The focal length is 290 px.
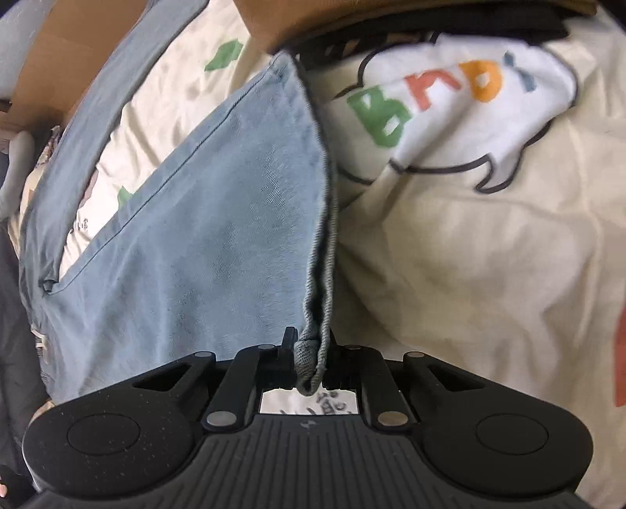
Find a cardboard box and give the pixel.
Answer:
[78, 47]

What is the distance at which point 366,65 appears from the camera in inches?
6.42

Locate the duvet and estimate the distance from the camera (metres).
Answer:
(470, 235), 0.144 metres

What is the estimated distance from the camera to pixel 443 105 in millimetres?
133

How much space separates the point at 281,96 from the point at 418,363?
0.167 metres

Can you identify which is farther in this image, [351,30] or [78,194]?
[78,194]

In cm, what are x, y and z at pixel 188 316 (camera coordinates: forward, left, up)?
(20.9, 9.5, -3.8)

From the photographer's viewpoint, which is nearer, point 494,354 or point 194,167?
point 494,354

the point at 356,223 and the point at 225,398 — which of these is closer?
the point at 225,398

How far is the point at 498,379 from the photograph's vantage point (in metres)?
0.134

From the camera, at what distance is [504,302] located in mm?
134

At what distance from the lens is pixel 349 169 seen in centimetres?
16.8

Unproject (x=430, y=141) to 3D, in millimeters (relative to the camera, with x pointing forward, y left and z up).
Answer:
(143, -67, 71)

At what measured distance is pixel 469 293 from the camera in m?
0.145

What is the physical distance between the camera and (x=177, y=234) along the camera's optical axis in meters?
0.212

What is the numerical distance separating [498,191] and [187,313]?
0.228 m

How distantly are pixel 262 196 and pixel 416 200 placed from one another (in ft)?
0.303

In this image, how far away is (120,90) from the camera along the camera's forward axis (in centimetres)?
31.8
